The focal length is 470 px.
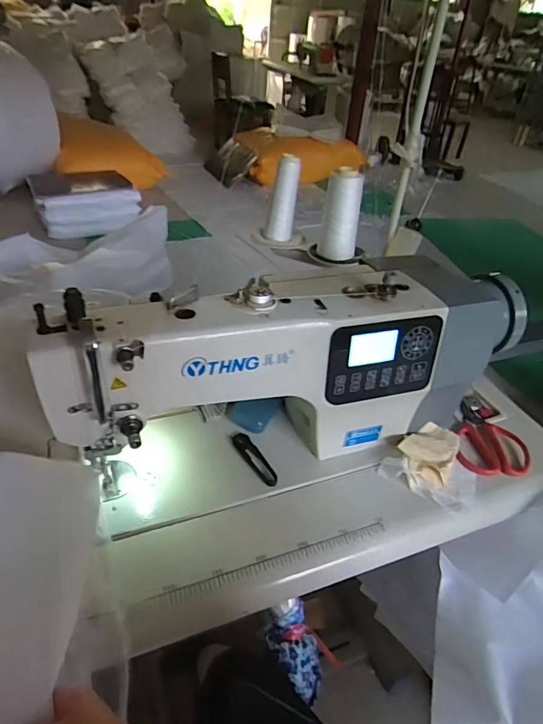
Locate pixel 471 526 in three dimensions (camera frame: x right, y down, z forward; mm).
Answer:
(258, 212, 606)

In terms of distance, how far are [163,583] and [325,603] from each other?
33.38 inches

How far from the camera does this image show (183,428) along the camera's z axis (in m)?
0.68

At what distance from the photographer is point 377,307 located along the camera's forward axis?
546 mm

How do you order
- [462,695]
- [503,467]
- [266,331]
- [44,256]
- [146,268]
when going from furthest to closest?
[44,256], [146,268], [503,467], [462,695], [266,331]

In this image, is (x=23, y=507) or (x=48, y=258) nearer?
(x=23, y=507)

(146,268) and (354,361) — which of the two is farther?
(146,268)

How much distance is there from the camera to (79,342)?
424 millimetres

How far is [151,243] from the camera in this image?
6.494 feet

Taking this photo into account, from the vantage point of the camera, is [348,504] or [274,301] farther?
[348,504]

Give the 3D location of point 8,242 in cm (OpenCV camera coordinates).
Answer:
(-113.3, -51.5, 202.8)

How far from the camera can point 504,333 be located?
0.64 m

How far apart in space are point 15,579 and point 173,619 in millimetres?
162

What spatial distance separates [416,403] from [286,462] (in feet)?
0.65

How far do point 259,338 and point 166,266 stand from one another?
1.59m

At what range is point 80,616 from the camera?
452mm

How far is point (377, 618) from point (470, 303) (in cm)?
81.5

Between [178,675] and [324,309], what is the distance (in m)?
0.95

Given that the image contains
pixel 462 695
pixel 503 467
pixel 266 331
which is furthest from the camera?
pixel 503 467

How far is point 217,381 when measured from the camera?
0.50 m

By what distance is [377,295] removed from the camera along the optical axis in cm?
55.5

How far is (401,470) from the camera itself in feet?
2.05

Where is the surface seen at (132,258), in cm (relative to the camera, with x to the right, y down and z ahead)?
(-54.8, -40.7, 185.1)
